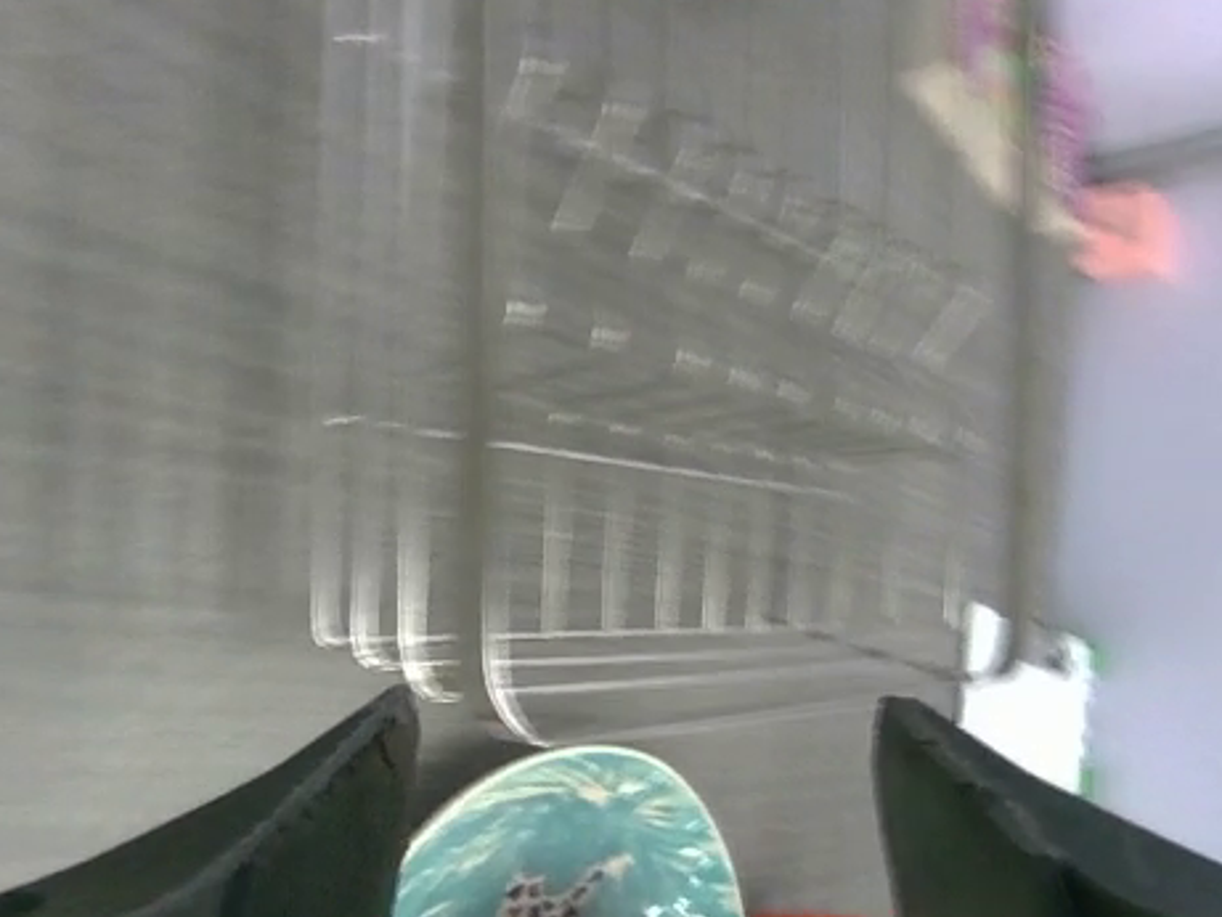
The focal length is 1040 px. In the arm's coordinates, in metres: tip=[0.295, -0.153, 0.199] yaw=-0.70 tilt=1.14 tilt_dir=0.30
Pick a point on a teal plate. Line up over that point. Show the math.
Teal plate: at (573, 846)
Spot straight below the gripper: (117, 648)
Error right in the picture ≈ 0.156 m
Error up in the picture ≈ -0.081 m
Picture right, in the arm's axes = (cos(yaw), sin(yaw)) = (cos(-0.70), sin(-0.70)) = (0.765, -0.644)
Picture up, in the arm's axes = (-sin(yaw), cos(yaw)) = (0.644, 0.765)
Move = error right × picture right + error up × picture up = 0.156 × (0.765, -0.644) + (-0.081) × (0.644, 0.765) = (0.067, -0.162) m
Goal = tip + move = (0.295, -0.153) + (0.067, -0.162) = (0.362, -0.315) m
Length of the move = √(0.067² + (-0.162)²) = 0.175 m
Lined up before the move (within 0.02 m)? 0.175 ≥ 0.02, so no
